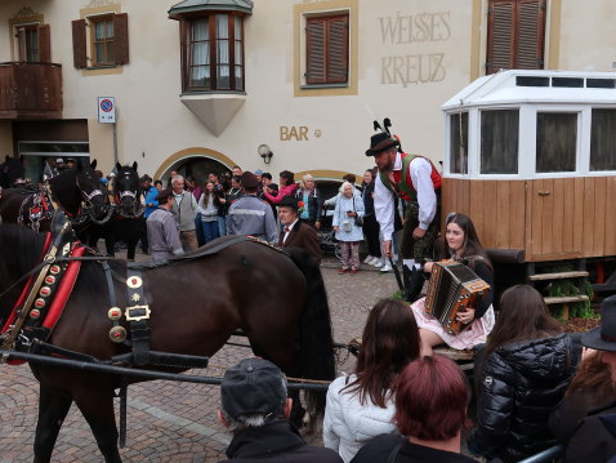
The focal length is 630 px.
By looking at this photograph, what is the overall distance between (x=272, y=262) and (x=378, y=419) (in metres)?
2.26

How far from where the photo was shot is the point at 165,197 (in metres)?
9.46

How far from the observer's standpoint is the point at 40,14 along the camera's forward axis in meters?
17.9

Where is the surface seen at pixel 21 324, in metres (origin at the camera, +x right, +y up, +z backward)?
(-1.73, -0.56, -3.93)

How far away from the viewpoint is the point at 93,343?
4.08 metres

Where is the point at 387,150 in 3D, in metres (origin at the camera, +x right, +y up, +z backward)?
(0.74, 0.75, -5.78)

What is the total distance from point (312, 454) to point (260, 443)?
16cm

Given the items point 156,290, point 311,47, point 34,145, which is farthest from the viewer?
point 34,145

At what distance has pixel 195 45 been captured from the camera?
1495cm

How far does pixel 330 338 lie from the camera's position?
4.91 m

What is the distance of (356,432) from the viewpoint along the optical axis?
2700 millimetres

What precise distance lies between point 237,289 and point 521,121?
9.54ft

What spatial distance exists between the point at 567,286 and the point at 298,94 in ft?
30.5

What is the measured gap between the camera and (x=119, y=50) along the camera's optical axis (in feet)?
53.7

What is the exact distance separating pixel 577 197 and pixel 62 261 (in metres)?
4.40

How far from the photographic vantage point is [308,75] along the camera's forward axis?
13.9 meters

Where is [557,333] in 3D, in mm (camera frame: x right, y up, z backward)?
(1276, -522, -3138)

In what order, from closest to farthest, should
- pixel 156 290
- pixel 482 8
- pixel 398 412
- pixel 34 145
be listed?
pixel 398 412, pixel 156 290, pixel 482 8, pixel 34 145

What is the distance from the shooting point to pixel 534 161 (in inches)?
218

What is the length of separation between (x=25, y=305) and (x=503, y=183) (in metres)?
3.93

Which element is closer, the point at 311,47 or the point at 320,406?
the point at 320,406

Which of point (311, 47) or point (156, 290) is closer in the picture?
point (156, 290)
